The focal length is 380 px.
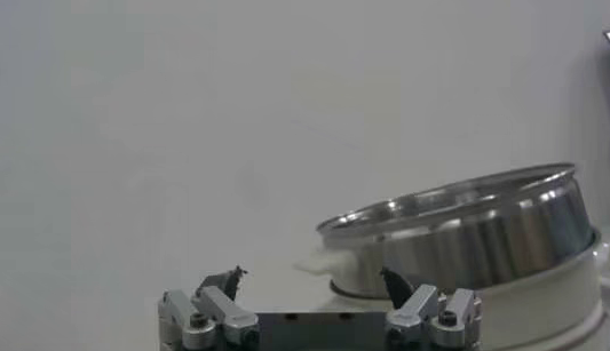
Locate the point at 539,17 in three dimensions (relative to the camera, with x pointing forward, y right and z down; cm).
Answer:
(99.0, 59.9, -40.3)

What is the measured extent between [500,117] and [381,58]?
341 millimetres

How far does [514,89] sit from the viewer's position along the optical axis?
3.118 feet

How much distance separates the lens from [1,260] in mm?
609

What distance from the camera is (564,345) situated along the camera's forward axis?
329mm

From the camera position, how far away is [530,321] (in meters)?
0.321

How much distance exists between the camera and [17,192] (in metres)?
0.621

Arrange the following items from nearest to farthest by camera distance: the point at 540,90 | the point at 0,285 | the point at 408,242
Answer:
the point at 408,242
the point at 0,285
the point at 540,90

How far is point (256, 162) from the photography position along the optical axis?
0.740 m

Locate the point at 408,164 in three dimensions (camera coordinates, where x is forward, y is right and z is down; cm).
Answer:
(83.5, 22.5, -2.5)

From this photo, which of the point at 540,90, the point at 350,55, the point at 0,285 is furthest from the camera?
the point at 540,90

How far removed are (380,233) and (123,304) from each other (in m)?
0.534

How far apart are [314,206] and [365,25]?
1.329 feet

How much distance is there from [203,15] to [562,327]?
725 millimetres

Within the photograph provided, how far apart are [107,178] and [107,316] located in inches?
9.67

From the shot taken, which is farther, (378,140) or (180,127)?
(378,140)

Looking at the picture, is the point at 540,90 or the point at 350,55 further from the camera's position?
the point at 540,90

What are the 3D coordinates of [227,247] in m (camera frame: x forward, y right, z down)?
(0.712, -0.150, 0.138)

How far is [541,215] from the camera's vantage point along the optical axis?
32.5 cm

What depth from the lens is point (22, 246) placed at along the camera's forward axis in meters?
0.619

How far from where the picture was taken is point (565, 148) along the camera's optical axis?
3.232 feet

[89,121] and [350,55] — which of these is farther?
[350,55]

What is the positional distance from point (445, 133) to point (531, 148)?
0.255 meters
